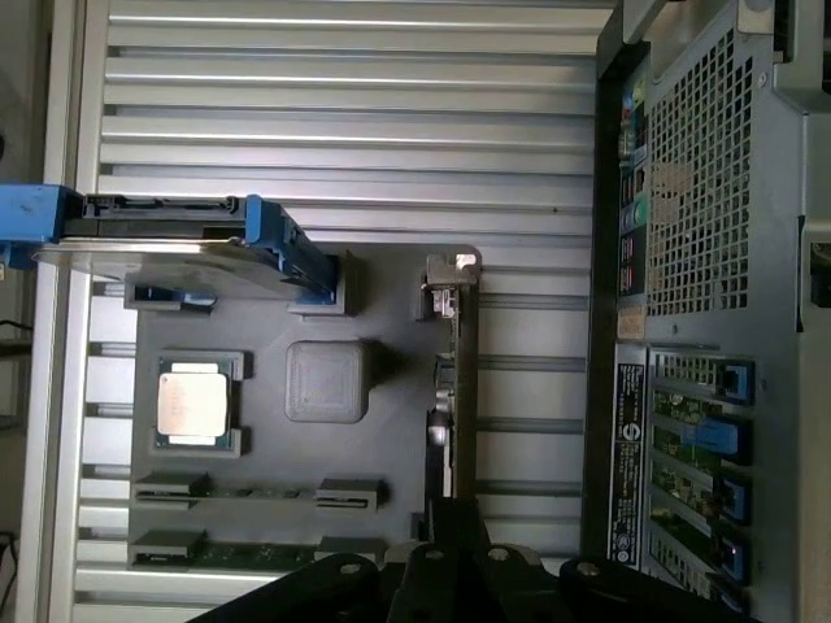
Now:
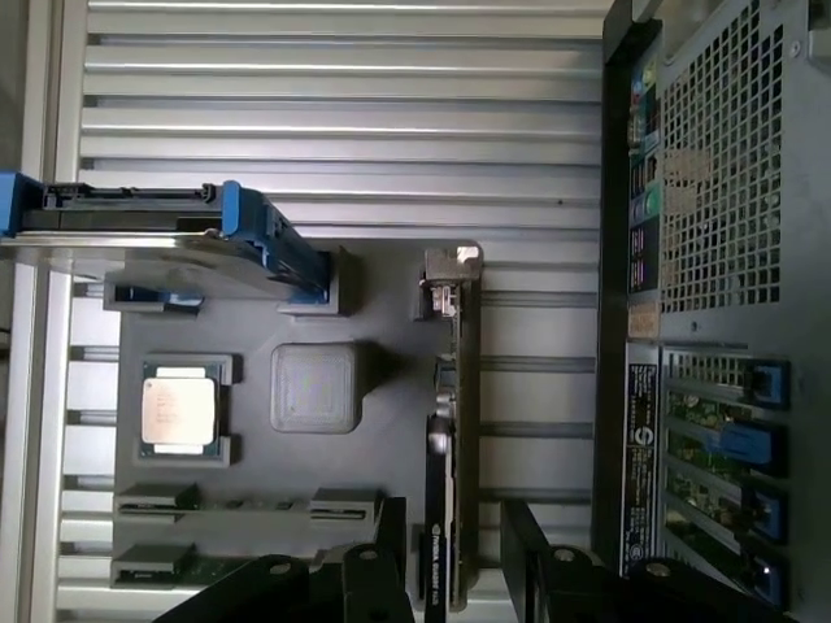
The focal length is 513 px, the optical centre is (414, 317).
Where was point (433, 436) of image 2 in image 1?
[432, 429]
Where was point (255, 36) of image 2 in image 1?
[266, 50]
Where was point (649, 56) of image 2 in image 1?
[639, 74]
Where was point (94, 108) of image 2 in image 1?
[113, 116]
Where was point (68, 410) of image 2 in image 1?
[86, 403]
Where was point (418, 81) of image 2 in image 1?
[421, 93]
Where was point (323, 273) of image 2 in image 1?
[331, 275]
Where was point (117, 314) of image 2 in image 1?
[134, 312]
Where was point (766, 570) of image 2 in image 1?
[733, 550]
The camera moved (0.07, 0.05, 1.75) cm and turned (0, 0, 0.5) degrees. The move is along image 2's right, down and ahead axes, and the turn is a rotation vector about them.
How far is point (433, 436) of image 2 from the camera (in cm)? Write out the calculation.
Match in image 1: (432, 429)
Lens distortion: small
Without the rotation = (432, 429) rotated by (0, 0, -0.5) degrees = (433, 429)
Parallax in y = 429 - 436 = -7 px, too small to triangulate
Depth: about 23.3 cm
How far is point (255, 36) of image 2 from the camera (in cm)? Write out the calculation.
Match in image 1: (266, 50)
Lens distortion: small
Without the rotation = (266, 50) rotated by (0, 0, -0.5) degrees = (264, 51)
Parallax in y = 51 - 36 = 15 px
Pixels from centre = 51 - 317 = -266 px
Depth = (focal length * move down - pixels from centre * move ahead) / parallax = (513 * 0.05 - (-266) * 1.75) / 15 = (25.65 - (-465.5)) / 15 = 491.15 / 15 = 32.7 cm
